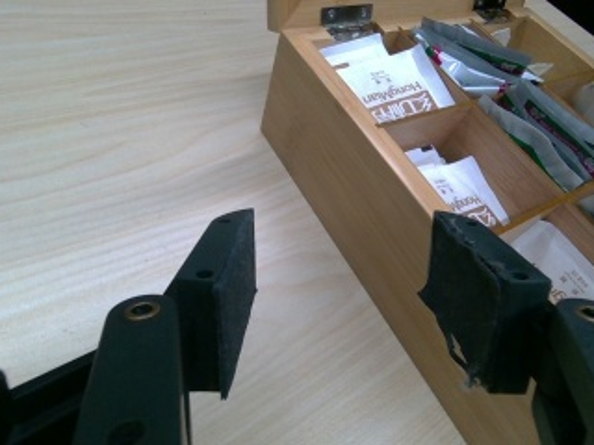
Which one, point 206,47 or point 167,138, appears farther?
point 206,47

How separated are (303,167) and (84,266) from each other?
5.03 inches

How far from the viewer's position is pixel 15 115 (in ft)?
0.784

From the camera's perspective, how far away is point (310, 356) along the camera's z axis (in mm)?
196

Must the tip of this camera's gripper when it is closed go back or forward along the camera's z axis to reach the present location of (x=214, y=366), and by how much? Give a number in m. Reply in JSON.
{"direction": "back", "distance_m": 0.035}

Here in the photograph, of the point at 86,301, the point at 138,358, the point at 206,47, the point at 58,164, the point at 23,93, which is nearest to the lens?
the point at 138,358

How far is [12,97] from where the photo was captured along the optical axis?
24.6 centimetres

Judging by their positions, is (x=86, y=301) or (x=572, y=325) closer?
(x=572, y=325)

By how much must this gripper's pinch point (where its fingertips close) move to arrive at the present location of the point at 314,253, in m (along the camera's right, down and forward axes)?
(-0.004, 0.011, 0.117)

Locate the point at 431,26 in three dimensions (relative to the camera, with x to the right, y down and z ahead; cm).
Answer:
(8.3, -12.0, 24.3)

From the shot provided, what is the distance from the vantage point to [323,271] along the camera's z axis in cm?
22.4

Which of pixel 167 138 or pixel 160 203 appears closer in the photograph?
pixel 160 203

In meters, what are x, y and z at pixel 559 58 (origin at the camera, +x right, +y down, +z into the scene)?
(0.197, -0.123, 0.294)

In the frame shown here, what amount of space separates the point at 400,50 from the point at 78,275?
0.726 feet

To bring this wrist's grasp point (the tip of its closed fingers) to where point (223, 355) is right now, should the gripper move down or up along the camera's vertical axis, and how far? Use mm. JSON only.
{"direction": "down", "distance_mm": 19}

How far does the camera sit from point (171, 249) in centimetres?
21.2

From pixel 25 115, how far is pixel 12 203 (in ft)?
0.212

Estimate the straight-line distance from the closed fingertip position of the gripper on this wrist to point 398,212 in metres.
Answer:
0.076

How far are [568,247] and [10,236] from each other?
0.274 meters

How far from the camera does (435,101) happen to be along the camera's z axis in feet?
0.738

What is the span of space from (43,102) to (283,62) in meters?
0.151

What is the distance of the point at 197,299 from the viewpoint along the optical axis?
74 mm

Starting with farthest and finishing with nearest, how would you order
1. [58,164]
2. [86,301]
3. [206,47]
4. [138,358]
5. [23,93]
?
[206,47], [23,93], [58,164], [86,301], [138,358]

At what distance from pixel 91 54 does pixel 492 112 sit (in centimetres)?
26.5

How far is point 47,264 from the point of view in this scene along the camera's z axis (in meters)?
0.193

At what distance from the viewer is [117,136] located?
247mm

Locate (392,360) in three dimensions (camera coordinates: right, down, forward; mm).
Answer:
(49, 70, 203)
